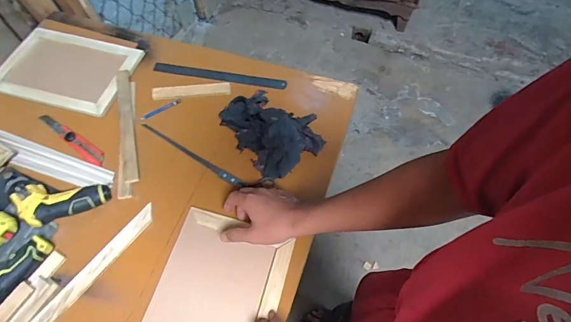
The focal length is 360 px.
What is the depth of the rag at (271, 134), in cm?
75.2
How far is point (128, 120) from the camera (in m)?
0.77
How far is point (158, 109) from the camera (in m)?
0.81
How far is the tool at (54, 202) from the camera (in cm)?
66.6
